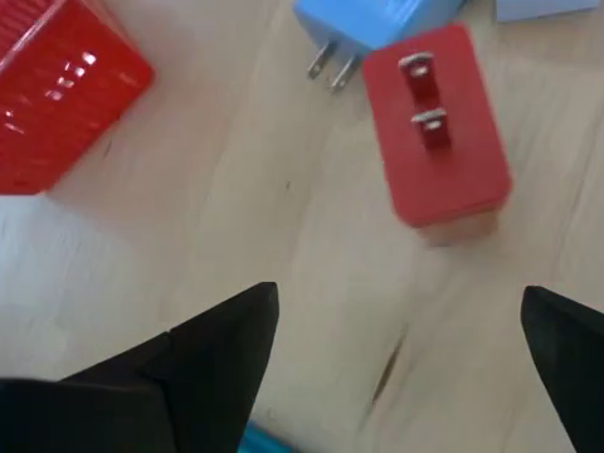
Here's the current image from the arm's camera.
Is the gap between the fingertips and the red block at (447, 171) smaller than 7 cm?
Yes

